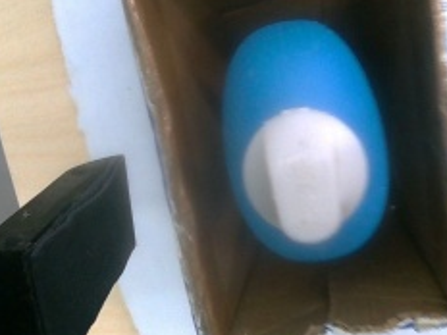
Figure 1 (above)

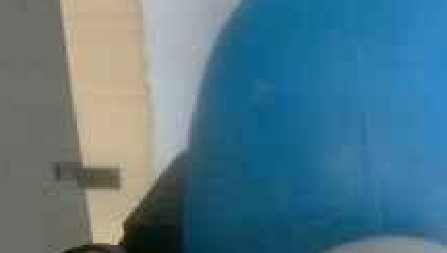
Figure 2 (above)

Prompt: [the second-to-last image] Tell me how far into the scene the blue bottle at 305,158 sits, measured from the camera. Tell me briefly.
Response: Roughly 101 millimetres from the viewpoint.

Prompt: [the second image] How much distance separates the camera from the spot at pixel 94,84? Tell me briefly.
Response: 466 millimetres or so.

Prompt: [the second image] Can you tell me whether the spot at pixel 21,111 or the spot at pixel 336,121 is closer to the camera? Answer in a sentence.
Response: It's the spot at pixel 336,121.

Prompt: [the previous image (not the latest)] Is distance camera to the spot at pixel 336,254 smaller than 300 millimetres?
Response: yep

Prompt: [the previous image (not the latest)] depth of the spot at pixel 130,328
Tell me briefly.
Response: Roughly 359 millimetres from the viewpoint.

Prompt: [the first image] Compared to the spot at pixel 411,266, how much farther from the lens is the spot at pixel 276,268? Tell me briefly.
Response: Something like 45 millimetres.

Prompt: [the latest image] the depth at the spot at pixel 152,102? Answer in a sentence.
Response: The camera is 444 millimetres from the spot at pixel 152,102.

